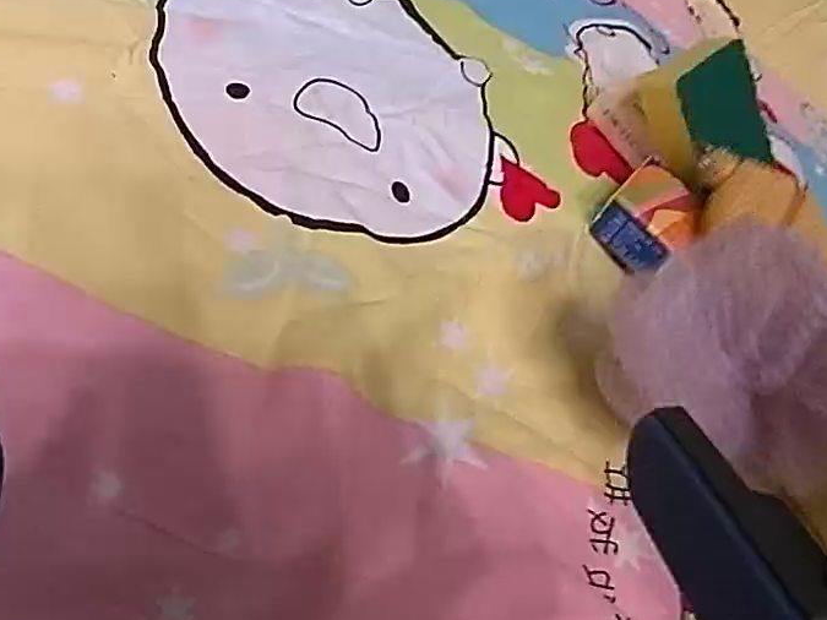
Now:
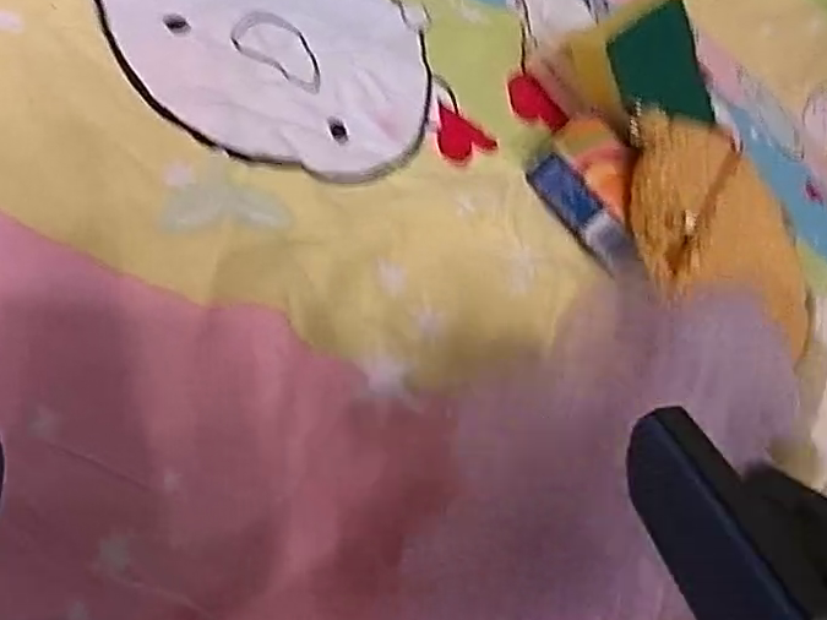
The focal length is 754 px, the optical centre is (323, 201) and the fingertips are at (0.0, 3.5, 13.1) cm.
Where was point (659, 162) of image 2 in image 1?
[727, 205]
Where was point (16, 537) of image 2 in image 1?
[74, 594]
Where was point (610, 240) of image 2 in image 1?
[676, 288]
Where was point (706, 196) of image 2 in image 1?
[773, 237]
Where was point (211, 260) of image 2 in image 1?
[275, 325]
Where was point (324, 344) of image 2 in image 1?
[386, 405]
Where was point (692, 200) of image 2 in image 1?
[760, 242]
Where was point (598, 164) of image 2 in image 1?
[663, 213]
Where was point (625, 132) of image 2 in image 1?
[691, 178]
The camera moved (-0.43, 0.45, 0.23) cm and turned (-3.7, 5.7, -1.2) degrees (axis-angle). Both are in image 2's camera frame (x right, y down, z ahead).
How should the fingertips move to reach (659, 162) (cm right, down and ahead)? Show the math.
In image 1: (727, 205)
Lens distortion: too large to triangulate
Estimated depth ≈ 28.3 cm
Right of the camera ≈ 13.6 cm
Down from the camera ≈ -1.6 cm
Offset = (right, down, depth) − fingertips = (13.6, -1.6, 28.3) − (0.0, 3.5, 13.1) = (13.6, -5.1, 15.2) cm
Between the fingers? no
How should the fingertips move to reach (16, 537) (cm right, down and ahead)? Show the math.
In image 1: (74, 594)
Lens distortion: too large to triangulate
Estimated depth ≈ 13.3 cm
Right of the camera ≈ -6.2 cm
Down from the camera ≈ 6.8 cm
Offset = (right, down, depth) − fingertips = (-6.2, 6.8, 13.3) − (0.0, 3.5, 13.1) = (-6.2, 3.3, 0.2) cm
Between the fingers? no
